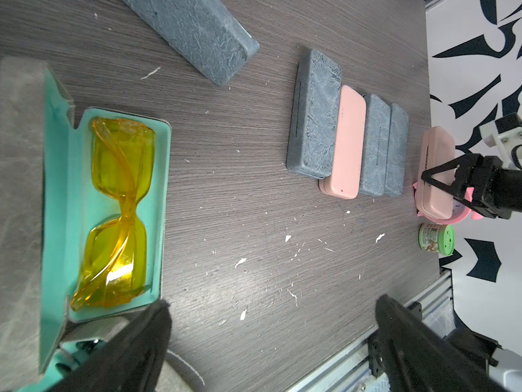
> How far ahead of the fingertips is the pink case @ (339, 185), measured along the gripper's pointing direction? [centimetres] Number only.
23.3
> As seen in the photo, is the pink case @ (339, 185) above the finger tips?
yes
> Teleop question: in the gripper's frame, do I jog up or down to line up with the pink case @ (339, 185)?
down
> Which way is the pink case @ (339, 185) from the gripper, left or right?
right
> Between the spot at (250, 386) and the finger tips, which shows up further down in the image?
the spot at (250, 386)
